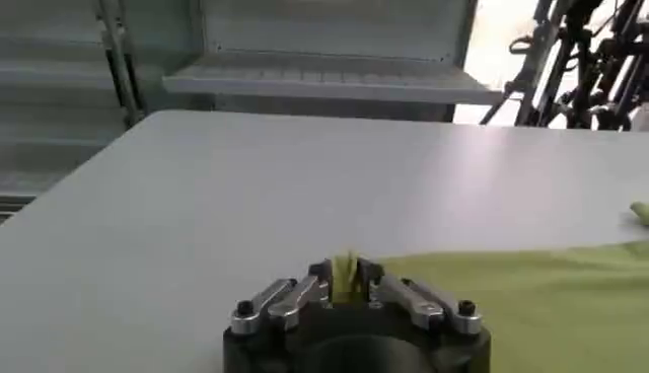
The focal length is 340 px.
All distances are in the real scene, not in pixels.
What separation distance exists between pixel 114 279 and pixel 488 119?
1.341 m

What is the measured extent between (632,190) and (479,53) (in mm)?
1029

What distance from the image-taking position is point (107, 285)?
8.33 inches

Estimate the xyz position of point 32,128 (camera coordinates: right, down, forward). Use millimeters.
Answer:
(-1120, -240, 1271)

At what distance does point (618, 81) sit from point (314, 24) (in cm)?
100.0

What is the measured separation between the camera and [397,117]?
4.130 ft

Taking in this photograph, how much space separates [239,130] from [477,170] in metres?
0.291

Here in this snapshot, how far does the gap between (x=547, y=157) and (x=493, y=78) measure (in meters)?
1.012

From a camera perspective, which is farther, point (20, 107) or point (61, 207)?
point (20, 107)

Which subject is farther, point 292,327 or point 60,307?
point 60,307

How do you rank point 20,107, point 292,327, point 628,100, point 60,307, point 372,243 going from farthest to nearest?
point 20,107, point 628,100, point 372,243, point 60,307, point 292,327

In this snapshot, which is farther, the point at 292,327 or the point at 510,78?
the point at 510,78

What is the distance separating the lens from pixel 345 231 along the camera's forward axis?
26.9cm

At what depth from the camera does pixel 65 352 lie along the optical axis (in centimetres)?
17.3

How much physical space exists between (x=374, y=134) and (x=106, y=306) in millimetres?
346

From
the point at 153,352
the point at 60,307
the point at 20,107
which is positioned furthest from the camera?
the point at 20,107

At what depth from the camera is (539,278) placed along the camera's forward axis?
22.7cm

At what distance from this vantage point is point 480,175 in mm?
358

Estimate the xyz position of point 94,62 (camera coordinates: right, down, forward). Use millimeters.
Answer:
(-668, -372, 961)

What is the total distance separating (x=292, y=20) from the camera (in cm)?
112.1

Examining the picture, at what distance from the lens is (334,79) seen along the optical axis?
938 mm

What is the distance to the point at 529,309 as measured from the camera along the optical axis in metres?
0.205

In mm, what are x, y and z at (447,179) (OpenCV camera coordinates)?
(127, -11, 348)
